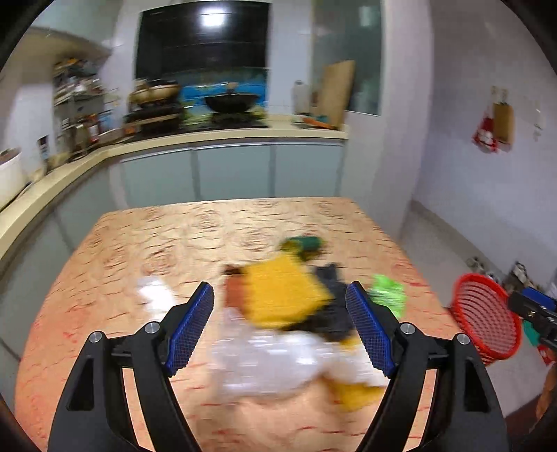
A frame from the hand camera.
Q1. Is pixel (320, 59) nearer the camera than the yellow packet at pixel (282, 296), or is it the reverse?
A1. yellow packet at pixel (282, 296)

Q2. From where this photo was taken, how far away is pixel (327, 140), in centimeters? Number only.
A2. 99.1

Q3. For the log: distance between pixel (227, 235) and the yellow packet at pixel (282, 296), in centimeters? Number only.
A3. 22.1

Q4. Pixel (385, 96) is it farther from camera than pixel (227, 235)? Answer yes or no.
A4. yes

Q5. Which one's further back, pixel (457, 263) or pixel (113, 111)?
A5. pixel (457, 263)

